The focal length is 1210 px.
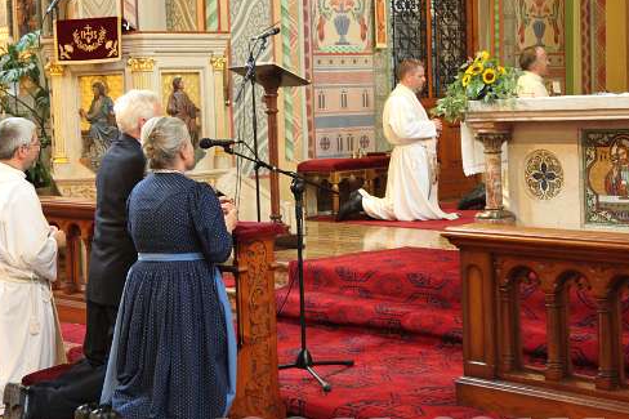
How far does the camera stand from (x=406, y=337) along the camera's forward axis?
22.3ft

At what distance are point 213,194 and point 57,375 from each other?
1.27 meters

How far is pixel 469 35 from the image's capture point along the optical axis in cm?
1420

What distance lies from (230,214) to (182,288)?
0.43 m

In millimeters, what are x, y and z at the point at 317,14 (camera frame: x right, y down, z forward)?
(34, -1998, 12327)

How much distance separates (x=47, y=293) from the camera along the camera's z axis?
6212mm

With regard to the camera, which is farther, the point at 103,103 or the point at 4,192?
the point at 103,103

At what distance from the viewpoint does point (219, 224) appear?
16.9 feet

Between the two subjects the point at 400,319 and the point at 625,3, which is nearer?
the point at 400,319

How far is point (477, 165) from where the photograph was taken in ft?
30.4

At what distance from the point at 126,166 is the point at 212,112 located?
3786mm

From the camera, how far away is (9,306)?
612 cm

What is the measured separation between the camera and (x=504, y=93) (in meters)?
8.40

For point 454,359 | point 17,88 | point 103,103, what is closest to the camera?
point 454,359

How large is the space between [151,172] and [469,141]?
4.48 m

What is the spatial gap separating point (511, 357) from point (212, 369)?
4.25 ft

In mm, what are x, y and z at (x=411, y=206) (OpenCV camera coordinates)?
(889, -25, 11082)

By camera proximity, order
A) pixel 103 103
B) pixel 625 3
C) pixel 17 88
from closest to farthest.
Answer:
pixel 103 103 → pixel 17 88 → pixel 625 3

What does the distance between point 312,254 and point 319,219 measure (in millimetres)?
3001

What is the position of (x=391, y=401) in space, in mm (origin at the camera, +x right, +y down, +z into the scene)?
(348, 874, 5548)

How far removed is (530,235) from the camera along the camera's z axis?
16.6 feet

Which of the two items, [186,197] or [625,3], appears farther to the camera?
[625,3]

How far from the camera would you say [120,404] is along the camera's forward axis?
529 cm
